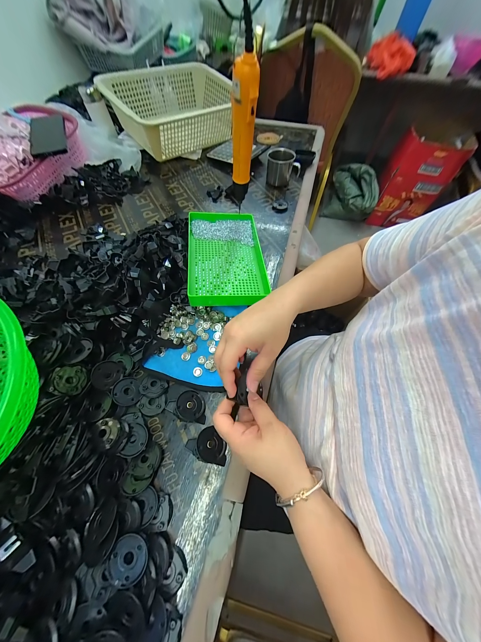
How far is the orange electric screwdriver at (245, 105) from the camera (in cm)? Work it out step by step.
Edges: (249, 6), (238, 211)
Real size parallel to the image plane ≈ 34.5 cm
Size in the image = √((249 − 238)² + (211 − 6)²) = 205 px
Focal length ≈ 210 px
Distance = focal length × real size ÷ size in the image = 210 × 34.5 ÷ 205 = 35.3 cm
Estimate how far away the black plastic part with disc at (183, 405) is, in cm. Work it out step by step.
Edges: (165, 407), (205, 407)
Real size parallel to the image plane ≈ 6.1 cm
Size in the image = 205 − 165 = 40 px
Distance = focal length × real size ÷ size in the image = 210 × 6.1 ÷ 40 = 32.0 cm
